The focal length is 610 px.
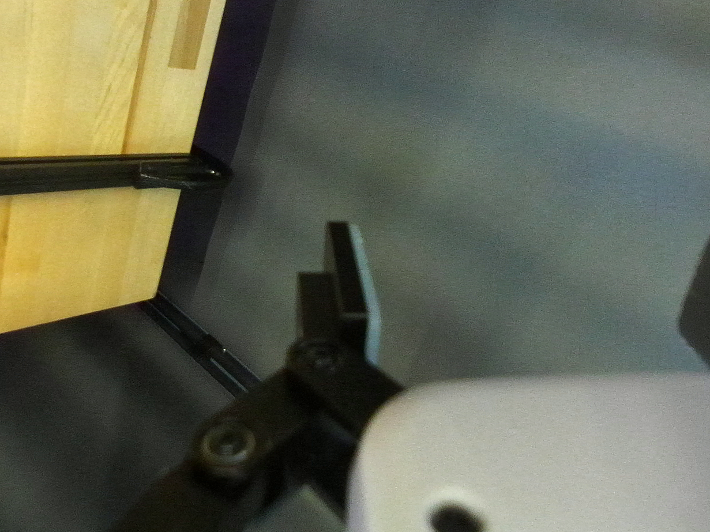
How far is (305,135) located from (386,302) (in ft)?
0.629

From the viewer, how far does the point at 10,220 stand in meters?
0.414

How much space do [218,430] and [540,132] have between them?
1.524ft

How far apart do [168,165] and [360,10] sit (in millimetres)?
244

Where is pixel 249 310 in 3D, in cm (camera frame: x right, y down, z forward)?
(-12.6, 5.3, 71.2)

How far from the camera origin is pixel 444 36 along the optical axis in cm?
53.7

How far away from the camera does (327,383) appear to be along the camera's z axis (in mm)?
107

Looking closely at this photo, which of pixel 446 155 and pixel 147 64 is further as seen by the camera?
pixel 446 155

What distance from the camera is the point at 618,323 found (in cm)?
50.4

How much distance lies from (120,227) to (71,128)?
109 millimetres

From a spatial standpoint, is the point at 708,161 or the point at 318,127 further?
the point at 318,127

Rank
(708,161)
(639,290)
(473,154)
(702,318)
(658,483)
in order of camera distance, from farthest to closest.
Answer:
(473,154), (639,290), (708,161), (702,318), (658,483)

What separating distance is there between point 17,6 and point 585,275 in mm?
455

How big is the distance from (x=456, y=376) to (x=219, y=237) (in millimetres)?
320

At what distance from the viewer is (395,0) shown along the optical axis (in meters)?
0.555

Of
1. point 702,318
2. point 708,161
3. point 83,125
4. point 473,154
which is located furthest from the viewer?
point 473,154

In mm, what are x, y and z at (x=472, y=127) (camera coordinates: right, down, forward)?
(100, -121, 538)

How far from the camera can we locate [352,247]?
0.494ft

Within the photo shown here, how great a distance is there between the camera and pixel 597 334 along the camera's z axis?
1.688 ft

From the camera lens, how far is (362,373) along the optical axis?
0.358ft

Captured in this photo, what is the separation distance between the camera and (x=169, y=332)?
0.759 metres

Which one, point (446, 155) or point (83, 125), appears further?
point (446, 155)

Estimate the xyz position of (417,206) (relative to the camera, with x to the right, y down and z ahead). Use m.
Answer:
(0.057, -0.057, 0.577)
